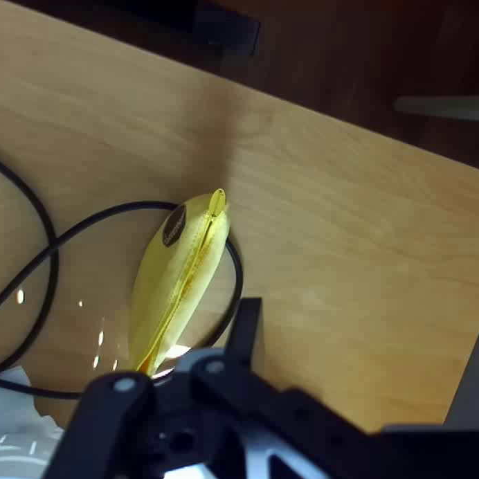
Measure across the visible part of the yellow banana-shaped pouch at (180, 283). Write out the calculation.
Physical size ≈ 7.7 cm
Edge pixels: (139, 261), (203, 295)
Size in the image = √((203 - 139)² + (295 - 261)²) = 72 px
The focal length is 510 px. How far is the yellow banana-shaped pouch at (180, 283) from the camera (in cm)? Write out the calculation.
Depth = focal length × physical size / size in the image = 510 × 7.7 / 72 = 54.5 cm
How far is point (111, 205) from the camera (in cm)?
50.8
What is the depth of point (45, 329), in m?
0.521
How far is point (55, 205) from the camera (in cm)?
49.2
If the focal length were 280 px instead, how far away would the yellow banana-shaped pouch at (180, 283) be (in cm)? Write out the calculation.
Depth = focal length × physical size / size in the image = 280 × 7.7 / 72 = 29.9 cm
